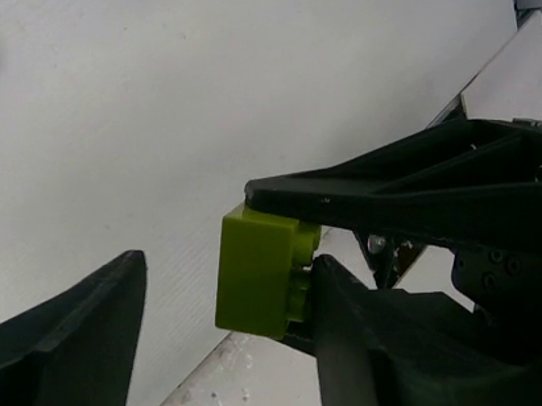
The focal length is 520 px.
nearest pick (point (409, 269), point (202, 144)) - Point (202, 144).
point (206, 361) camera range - 0.42 meters.
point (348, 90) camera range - 0.46 meters.
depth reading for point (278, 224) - 0.13 meters.
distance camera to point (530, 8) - 0.65 meters.
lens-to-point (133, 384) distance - 0.38 meters.
